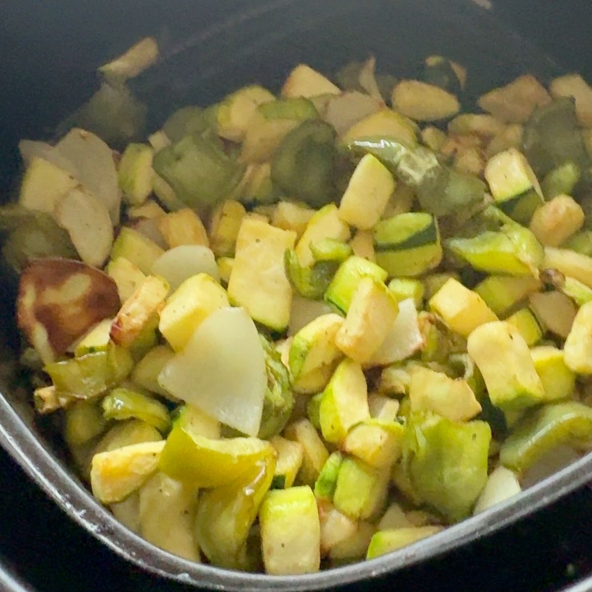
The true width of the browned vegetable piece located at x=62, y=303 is 3.3 centimeters.
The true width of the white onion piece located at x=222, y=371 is 3.3 centimeters.
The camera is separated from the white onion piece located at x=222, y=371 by 35.0 centimeters.
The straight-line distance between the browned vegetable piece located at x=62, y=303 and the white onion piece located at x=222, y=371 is 6.1 centimeters.
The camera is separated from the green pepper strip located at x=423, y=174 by 39.1 centimeters.
